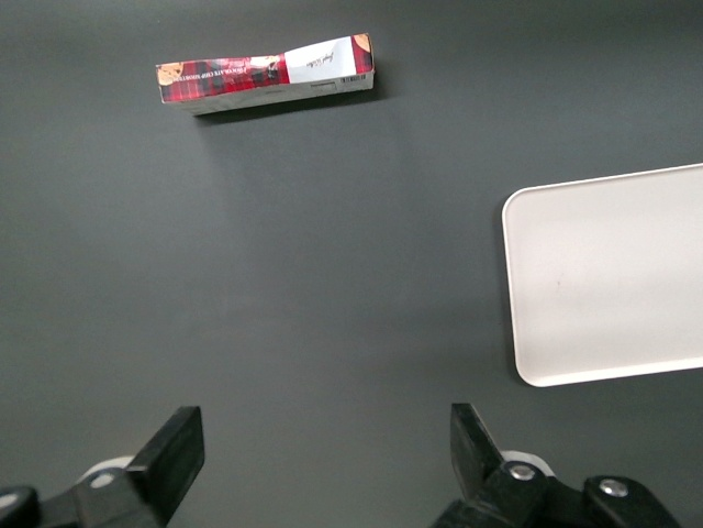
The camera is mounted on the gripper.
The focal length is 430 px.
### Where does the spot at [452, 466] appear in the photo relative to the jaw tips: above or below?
Below.

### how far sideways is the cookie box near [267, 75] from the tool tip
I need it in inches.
3.1 in left.

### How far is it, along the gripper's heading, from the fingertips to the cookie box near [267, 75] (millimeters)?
323 mm.

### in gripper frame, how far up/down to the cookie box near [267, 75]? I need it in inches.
8.1 in up.

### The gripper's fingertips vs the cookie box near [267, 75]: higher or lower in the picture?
Lower.

